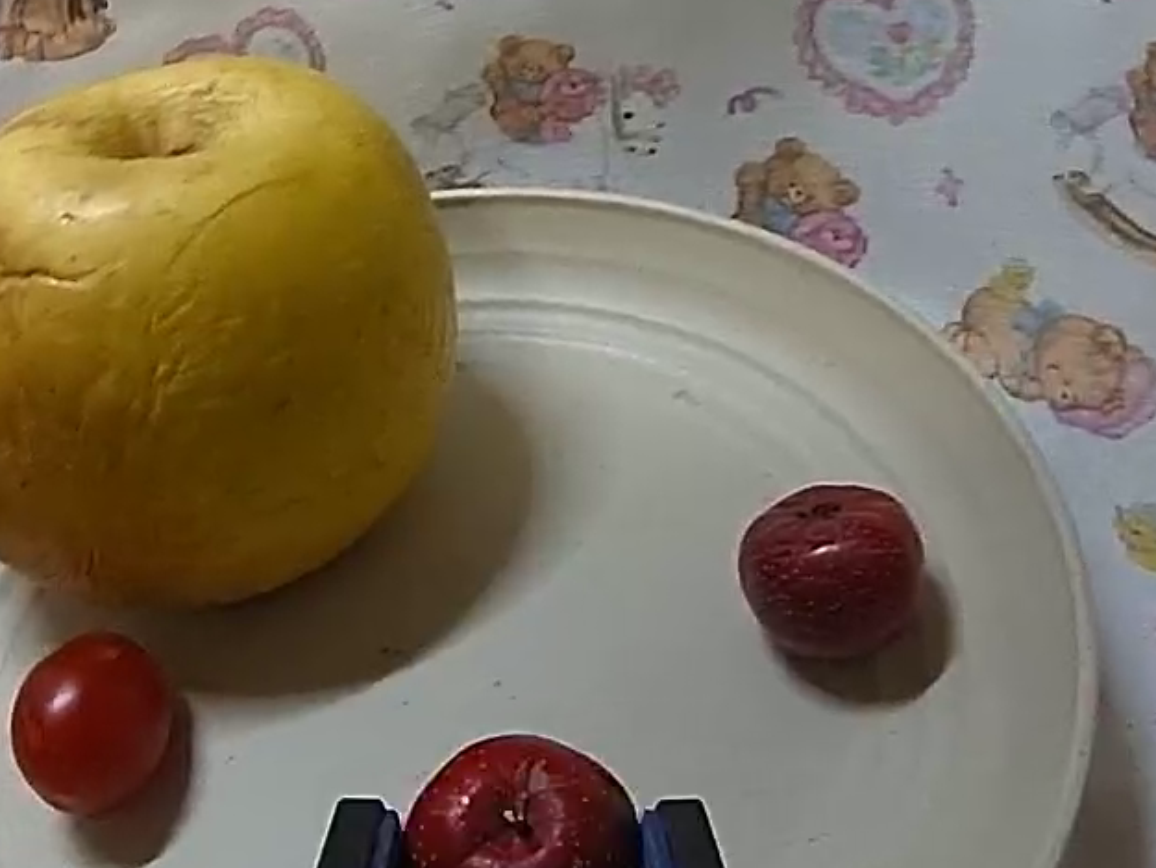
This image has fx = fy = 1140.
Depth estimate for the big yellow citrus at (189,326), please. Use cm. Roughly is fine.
14 centimeters from the camera.
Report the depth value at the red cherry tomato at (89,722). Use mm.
Depth: 150 millimeters.
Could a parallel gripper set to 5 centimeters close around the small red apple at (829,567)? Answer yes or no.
yes
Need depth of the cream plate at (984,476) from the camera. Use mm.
About 161 millimeters from the camera.
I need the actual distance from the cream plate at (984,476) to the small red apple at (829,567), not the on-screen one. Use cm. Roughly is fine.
The distance is about 3 centimeters.
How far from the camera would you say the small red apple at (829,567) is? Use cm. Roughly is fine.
Its depth is about 15 centimeters.
